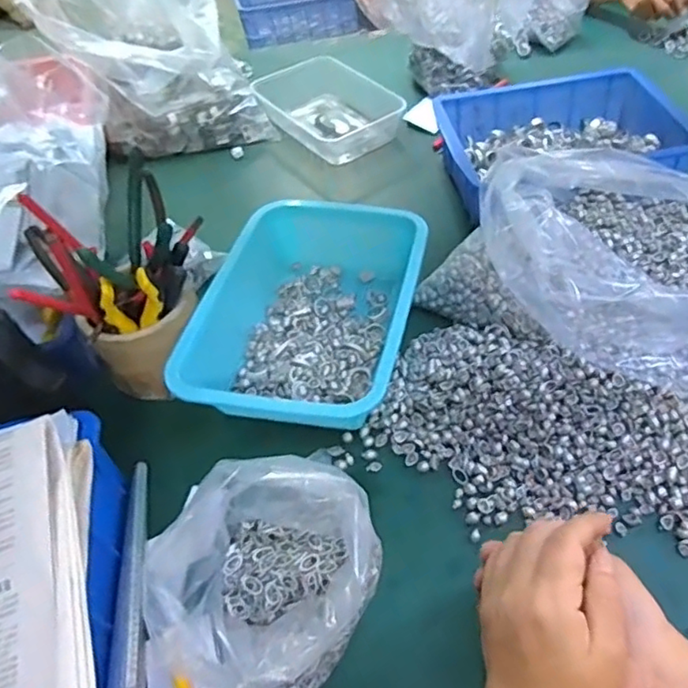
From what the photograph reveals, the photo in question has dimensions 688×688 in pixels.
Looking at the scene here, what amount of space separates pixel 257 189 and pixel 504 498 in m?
0.52

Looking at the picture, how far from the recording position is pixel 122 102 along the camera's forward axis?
2.744ft

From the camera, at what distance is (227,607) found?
0.44 metres

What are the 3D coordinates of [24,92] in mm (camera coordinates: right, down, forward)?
(-294, -239, 602)

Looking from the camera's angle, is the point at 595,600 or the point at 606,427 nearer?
the point at 595,600

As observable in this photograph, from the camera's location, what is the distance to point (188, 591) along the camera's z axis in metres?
0.43

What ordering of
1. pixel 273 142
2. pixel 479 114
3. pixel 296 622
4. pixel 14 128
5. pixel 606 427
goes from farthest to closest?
pixel 273 142 > pixel 479 114 > pixel 14 128 > pixel 606 427 > pixel 296 622

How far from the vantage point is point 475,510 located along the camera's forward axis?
0.47 metres

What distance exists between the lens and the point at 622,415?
46.9cm

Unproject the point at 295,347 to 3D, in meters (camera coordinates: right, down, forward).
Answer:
(-0.043, 0.003, 0.602)

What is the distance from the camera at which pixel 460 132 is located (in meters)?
0.76

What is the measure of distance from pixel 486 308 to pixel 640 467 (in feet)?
0.67

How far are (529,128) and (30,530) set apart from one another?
2.241ft

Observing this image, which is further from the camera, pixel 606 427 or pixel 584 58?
pixel 584 58

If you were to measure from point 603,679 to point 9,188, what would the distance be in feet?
1.91

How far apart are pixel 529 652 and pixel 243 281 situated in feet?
1.44

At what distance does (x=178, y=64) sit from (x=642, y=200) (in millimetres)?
611

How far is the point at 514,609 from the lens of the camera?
29.2cm

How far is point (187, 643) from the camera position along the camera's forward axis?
406mm

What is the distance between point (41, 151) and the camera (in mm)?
588

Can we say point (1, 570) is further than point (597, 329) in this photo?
No

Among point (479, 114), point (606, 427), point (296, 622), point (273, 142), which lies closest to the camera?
point (296, 622)

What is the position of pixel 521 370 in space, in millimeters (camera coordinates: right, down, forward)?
(160, 24, 499)
